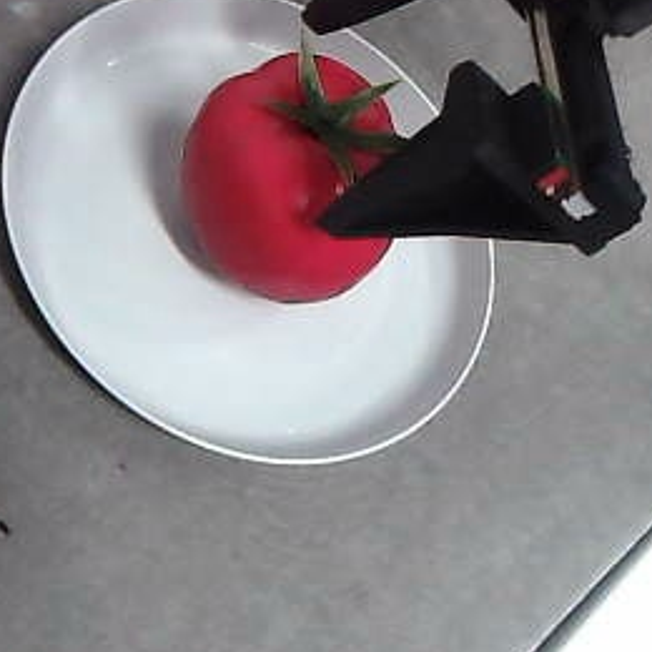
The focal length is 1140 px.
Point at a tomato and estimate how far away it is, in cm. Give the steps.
Position in the image: (264, 194)
Edge pixels: (278, 302), (297, 52)
Size in pixels = √((297 − 278)² + (302 − 52)²) = 251 px
Actual size ≈ 8.3 cm
Distance = focal length × actual size ÷ size in pixels = 1140 × 8.3 ÷ 251 = 37.7 cm
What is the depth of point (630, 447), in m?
0.480
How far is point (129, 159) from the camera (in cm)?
41.0
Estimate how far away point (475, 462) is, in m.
0.445
